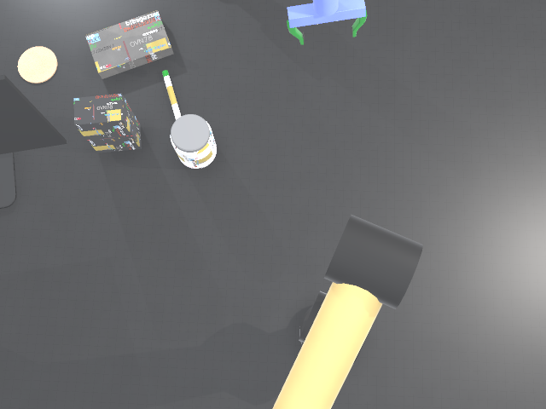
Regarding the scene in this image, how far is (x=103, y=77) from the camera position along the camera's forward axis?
5.163ft

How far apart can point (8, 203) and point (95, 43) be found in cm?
40.6

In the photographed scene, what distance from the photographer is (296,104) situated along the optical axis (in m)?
1.553

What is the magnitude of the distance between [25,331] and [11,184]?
320 millimetres

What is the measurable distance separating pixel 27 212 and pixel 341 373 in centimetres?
85.5

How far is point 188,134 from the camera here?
55.63 inches

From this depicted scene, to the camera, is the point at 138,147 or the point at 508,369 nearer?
the point at 508,369

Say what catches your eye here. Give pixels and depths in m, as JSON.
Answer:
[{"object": "box", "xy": [107, 123], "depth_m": 1.370}, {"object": "jar", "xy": [193, 141], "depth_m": 1.409}]

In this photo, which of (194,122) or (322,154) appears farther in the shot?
(322,154)

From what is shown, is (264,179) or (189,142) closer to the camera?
(189,142)

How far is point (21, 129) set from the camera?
1.318 metres

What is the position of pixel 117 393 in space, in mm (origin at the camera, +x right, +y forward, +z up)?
(-317, 1411, -385)

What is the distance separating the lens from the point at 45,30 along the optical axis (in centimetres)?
161.1

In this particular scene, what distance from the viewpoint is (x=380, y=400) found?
139.6 cm

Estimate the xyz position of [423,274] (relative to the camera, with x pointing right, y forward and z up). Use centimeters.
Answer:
(31.6, 145.5, -14.8)

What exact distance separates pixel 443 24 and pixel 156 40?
65.6 cm

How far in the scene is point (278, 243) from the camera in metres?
1.478

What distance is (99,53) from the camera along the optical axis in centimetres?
155.4
